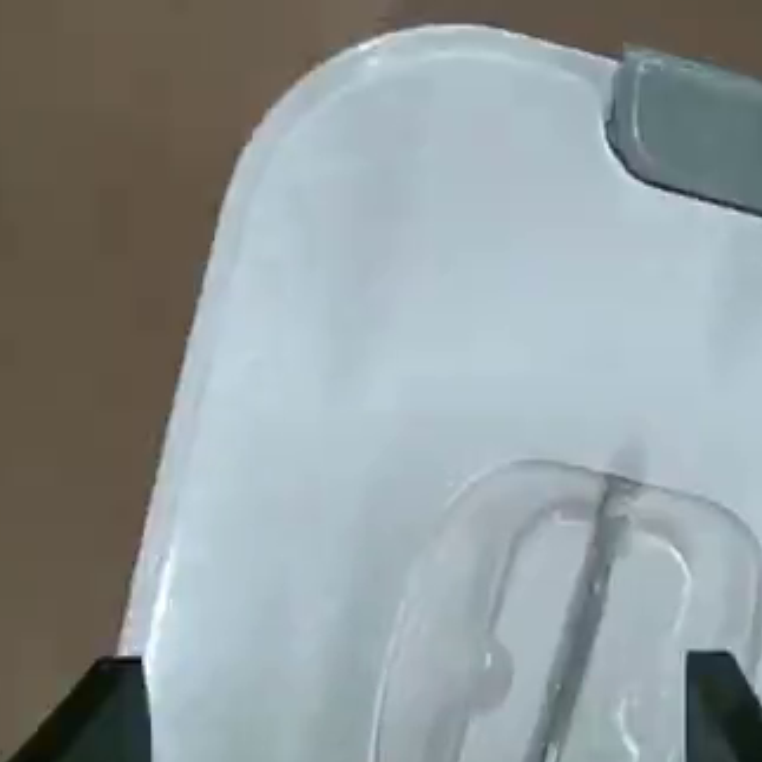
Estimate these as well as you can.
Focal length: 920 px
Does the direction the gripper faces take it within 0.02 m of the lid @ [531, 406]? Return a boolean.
false
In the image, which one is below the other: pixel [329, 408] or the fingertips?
the fingertips
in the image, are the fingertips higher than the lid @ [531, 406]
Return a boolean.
false
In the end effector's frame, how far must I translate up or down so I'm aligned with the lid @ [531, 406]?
up by 0.027 m
